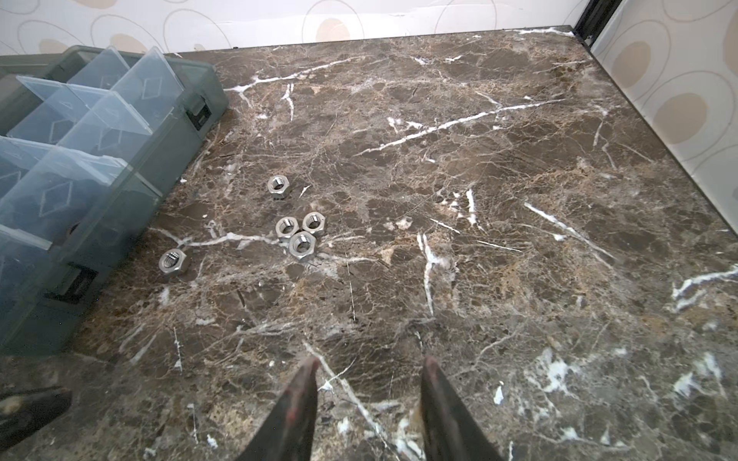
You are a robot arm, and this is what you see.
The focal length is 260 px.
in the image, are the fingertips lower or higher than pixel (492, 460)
Higher.

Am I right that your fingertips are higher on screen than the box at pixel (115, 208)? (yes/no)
No.

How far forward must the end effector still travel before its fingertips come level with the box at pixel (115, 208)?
14.2 centimeters.

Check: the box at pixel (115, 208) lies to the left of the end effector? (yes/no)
Yes.

